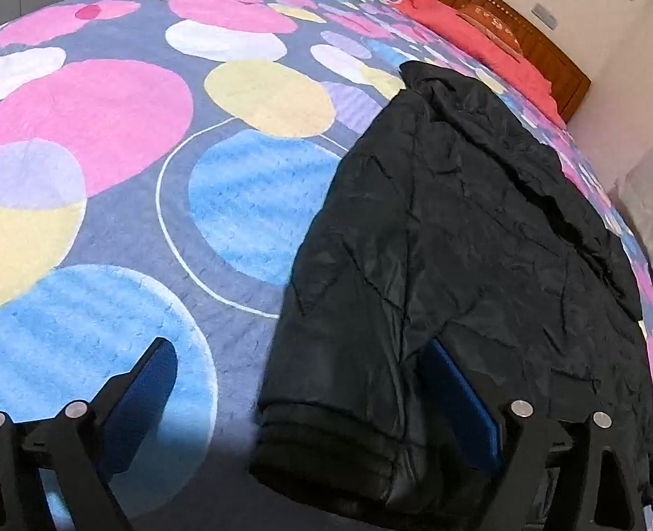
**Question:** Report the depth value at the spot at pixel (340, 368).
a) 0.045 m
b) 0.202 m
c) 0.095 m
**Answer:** c

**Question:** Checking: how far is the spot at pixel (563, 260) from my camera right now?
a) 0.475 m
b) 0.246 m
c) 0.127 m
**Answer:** b

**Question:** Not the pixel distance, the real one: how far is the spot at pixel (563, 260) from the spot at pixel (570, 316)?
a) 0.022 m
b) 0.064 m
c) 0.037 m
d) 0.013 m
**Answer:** b

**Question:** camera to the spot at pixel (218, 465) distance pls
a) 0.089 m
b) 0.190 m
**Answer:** a

